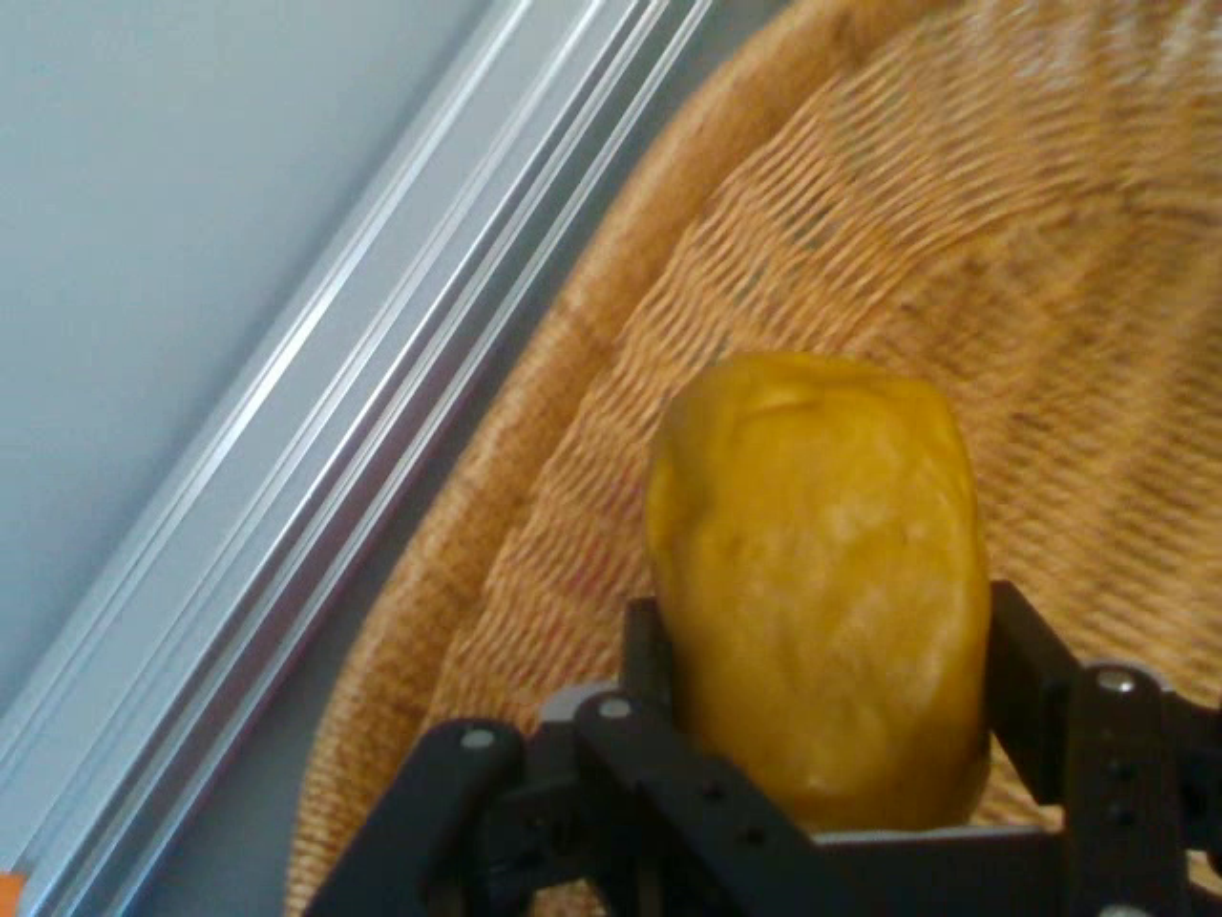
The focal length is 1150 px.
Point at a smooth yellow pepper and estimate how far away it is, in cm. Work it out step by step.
Pixel: (816, 545)
Endpoints: (660, 594), (988, 588)
Size in pixels = √((988 - 660)² + (594 - 588)²) = 328 px
Physical size ≈ 4.6 cm
Distance = focal length × physical size / size in pixels = 1150 × 4.6 / 328 = 16.1 cm
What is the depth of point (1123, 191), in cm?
30.2
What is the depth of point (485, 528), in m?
0.264
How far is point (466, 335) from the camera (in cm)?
35.3
